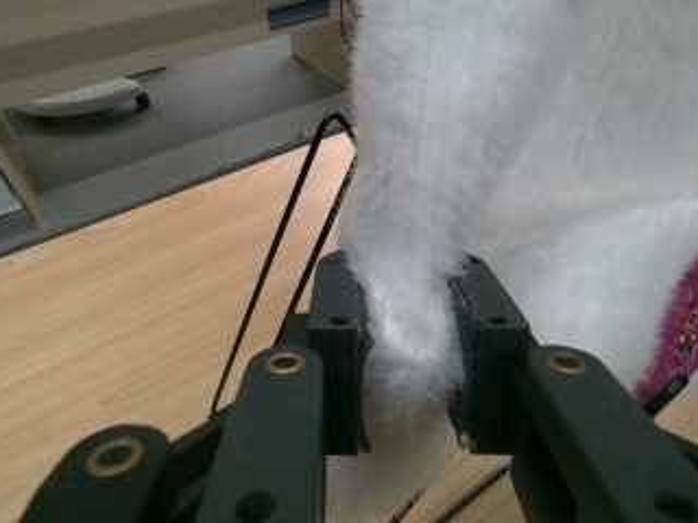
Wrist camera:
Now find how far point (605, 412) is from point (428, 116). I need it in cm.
About 5.3 cm apart.
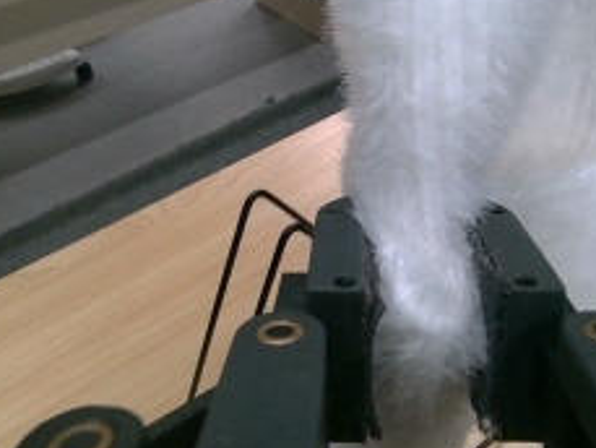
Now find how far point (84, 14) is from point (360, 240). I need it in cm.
About 140.1 cm apart.
